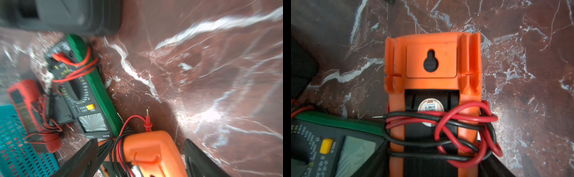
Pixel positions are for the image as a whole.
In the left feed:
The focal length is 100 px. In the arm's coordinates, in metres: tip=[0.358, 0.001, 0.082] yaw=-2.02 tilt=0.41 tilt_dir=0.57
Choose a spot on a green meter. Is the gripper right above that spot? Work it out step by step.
Green meter: at (85, 86)
Going straight down, the gripper lands at: (155, 109)
Offset right in the picture ≈ -0.103 m
Offset up in the picture ≈ 0.035 m
Picture right, in the arm's axes = (cos(yaw), sin(yaw)) = (cos(-2.02), sin(-2.02)) = (-0.434, -0.901)
Picture up, in the arm's axes = (-sin(yaw), cos(yaw)) = (0.901, -0.434)
Move = offset right * picture right + offset up * picture up = -0.103 * (-0.434, -0.901) + 0.035 * (0.901, -0.434) = (0.076, 0.078) m
Target = tip + move = (0.358, 0.001) + (0.076, 0.078) = (0.434, 0.079) m
Distance to move = sqrt(0.076^2 + 0.078^2) = 0.109 m
Lined up (within 0.02 m)? 0.109 >= 0.02, so no
